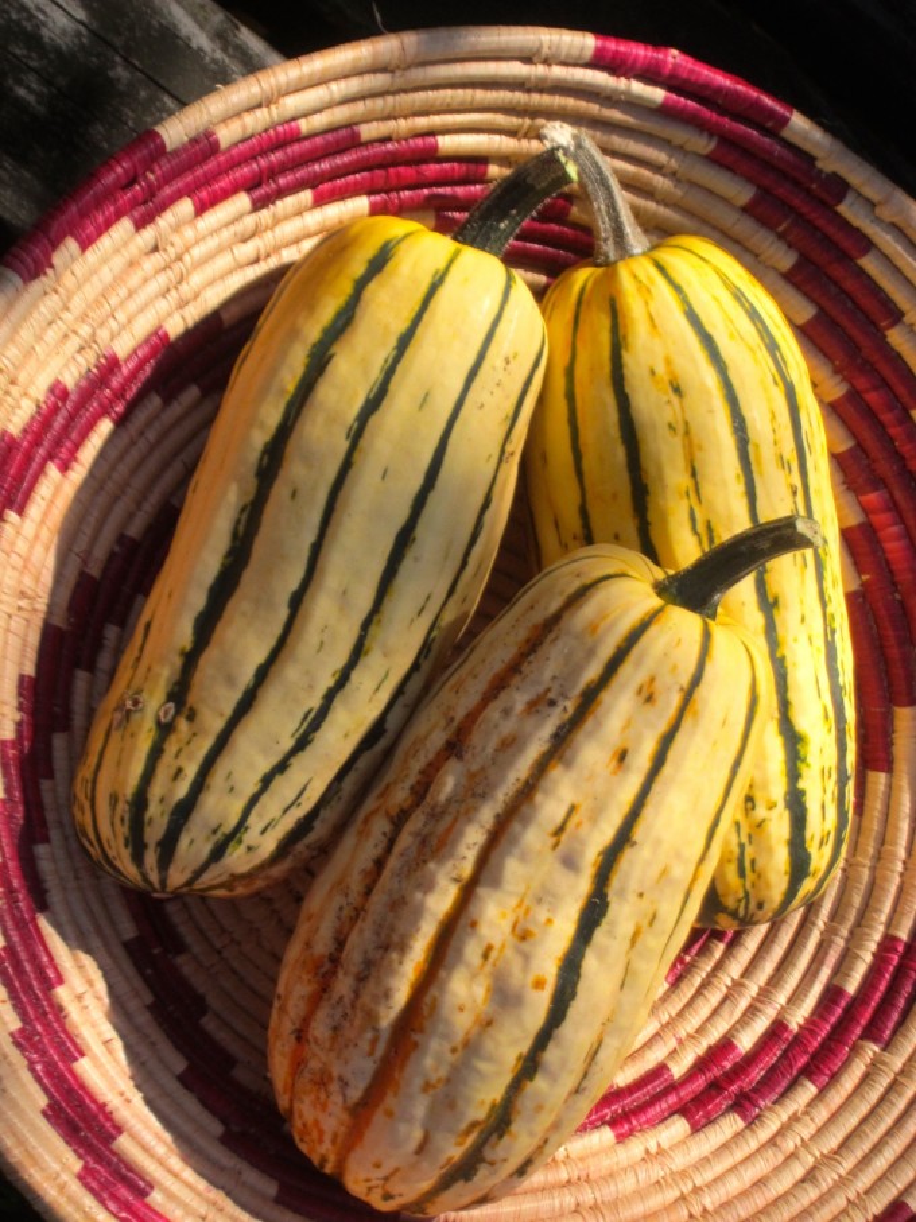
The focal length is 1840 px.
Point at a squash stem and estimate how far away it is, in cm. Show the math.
Location: (736, 562)
Edge pixels: (664, 600), (815, 522)
Size in pixels = √((815 − 664)² + (600 − 522)²) = 170 px
True size ≈ 4.1 cm
Depth = focal length × true size ÷ size in pixels = 1840 × 4.1 ÷ 170 = 44.4 cm
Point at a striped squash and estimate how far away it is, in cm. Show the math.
Location: (693, 478)
Edge pixels: (585, 139), (822, 888)
Size in pixels = √((822 − 585)² + (888 − 139)²) = 786 px
True size ≈ 20.4 cm
Depth = focal length × true size ÷ size in pixels = 1840 × 20.4 ÷ 786 = 47.8 cm
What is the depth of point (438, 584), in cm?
45.1
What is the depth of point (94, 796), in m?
0.447
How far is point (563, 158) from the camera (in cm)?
46.7
